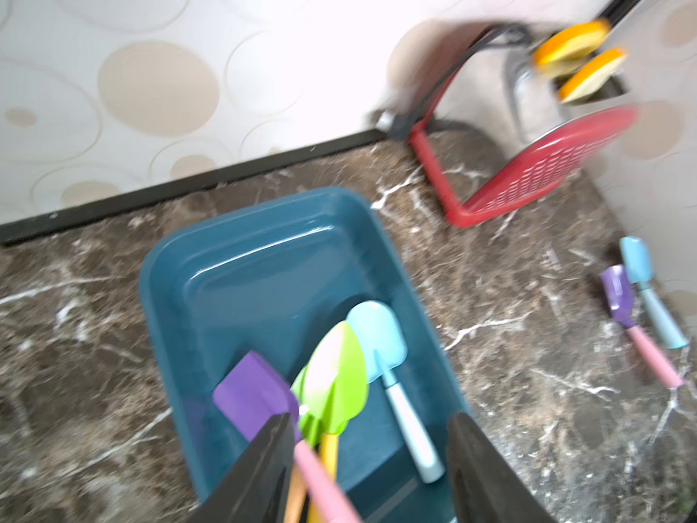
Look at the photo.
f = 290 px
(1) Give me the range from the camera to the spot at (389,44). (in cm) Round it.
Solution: 39
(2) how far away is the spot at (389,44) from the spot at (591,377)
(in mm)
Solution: 562
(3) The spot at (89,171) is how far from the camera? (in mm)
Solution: 343
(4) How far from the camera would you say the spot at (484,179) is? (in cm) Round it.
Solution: 38
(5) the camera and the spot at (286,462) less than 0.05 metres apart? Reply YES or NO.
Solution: NO
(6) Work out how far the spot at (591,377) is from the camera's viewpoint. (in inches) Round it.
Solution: 17
